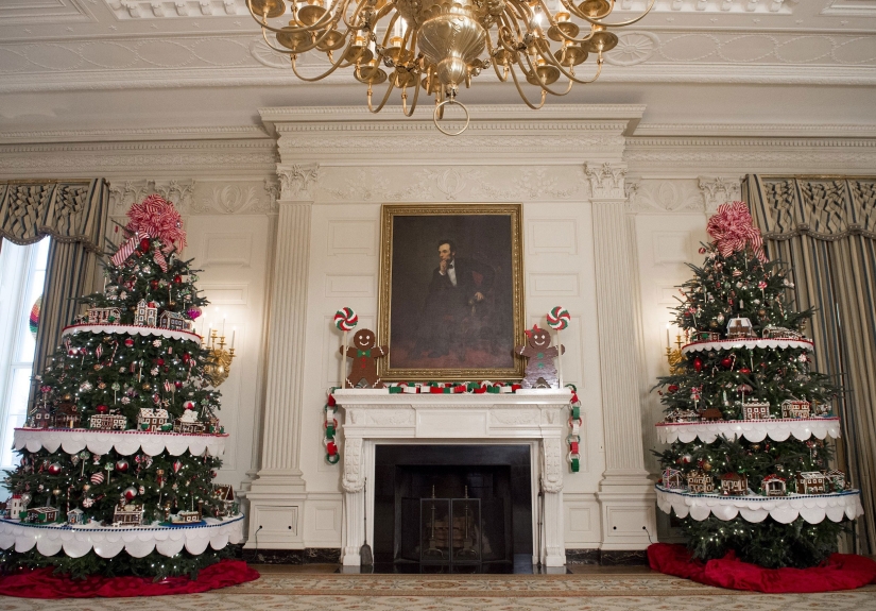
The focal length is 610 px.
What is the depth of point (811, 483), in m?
4.797
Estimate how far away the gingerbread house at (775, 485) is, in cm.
480.1
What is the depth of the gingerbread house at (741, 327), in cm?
522.3
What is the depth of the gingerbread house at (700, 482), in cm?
501.2
